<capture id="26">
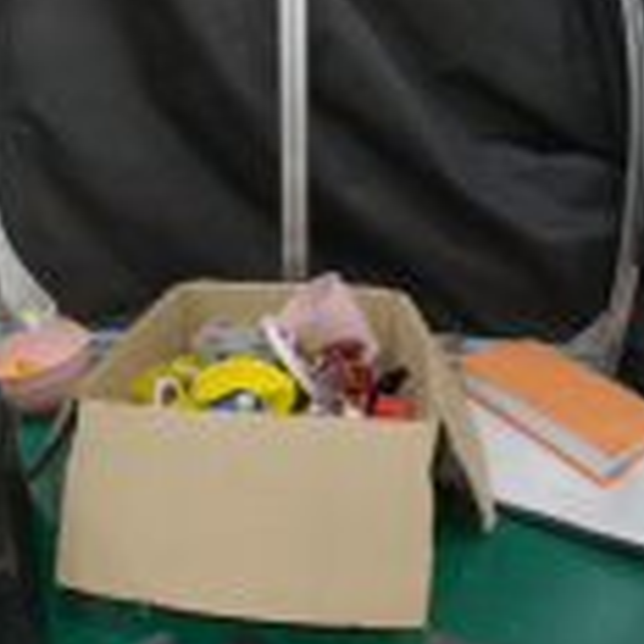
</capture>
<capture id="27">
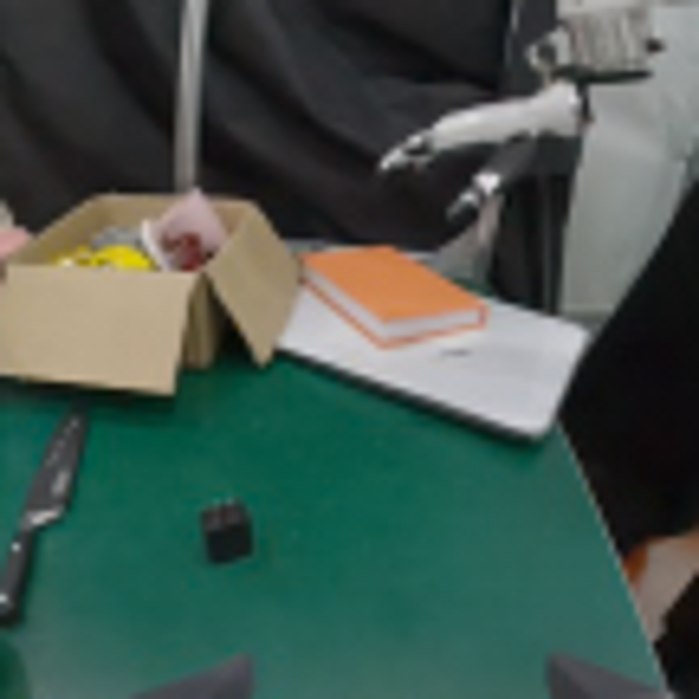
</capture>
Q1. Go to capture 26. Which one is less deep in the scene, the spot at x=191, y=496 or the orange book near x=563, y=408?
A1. the spot at x=191, y=496

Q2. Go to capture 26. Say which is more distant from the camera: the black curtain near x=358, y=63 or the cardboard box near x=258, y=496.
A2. the black curtain

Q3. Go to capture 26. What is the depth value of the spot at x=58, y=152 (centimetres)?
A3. approx. 60.5 centimetres

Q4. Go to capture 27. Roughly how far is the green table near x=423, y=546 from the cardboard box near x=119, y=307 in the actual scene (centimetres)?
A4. approx. 36.6 centimetres

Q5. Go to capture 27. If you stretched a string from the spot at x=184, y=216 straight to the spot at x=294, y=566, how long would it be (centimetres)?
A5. approx. 48.0 centimetres

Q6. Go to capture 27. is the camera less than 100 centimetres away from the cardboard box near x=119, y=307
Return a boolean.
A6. true

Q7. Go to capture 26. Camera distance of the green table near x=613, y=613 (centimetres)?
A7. approx. 26.8 centimetres

